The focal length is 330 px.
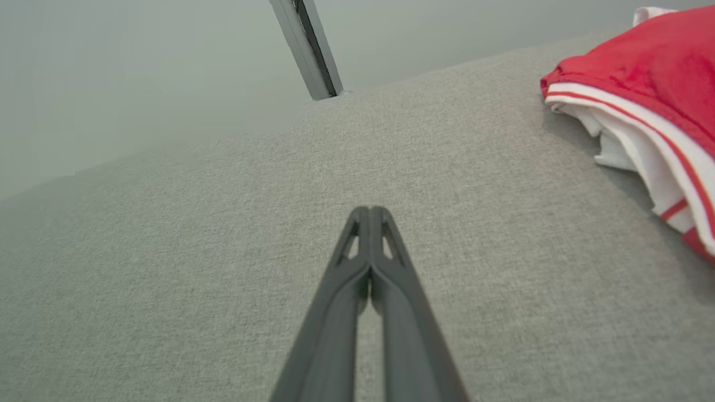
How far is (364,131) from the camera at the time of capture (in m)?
0.29

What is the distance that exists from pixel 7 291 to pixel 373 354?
12.95 inches

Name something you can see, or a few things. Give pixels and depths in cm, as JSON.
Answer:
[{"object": "garment", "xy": [704, 74], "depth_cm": 14.5}]

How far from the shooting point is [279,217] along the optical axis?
23.0 centimetres

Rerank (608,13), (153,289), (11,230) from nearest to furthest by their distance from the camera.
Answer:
(153,289), (11,230), (608,13)

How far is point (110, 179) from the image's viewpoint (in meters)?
0.41

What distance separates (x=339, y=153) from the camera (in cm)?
27.0

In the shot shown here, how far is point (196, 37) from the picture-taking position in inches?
24.03

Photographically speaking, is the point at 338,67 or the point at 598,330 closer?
the point at 598,330

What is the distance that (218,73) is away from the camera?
0.65 meters

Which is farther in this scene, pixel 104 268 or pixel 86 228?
pixel 86 228

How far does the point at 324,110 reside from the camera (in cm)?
35.8

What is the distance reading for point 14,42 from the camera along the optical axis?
60.7cm

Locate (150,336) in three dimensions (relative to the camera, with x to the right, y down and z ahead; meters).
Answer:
(-0.116, 0.076, 0.187)

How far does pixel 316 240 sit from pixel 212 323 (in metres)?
0.07

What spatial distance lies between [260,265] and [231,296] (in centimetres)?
2.3

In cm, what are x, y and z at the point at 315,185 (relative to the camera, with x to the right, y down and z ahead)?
(-3.1, -1.2, 24.5)

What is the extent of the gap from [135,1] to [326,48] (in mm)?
336
